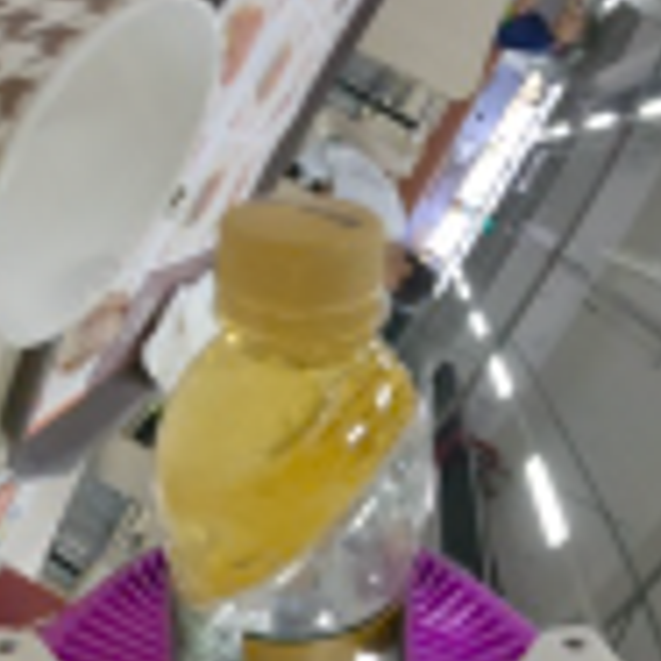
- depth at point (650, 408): 462.6 cm
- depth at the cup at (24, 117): 8.1 cm
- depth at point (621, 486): 448.5 cm
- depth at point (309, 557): 9.6 cm
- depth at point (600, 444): 508.1 cm
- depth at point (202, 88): 13.9 cm
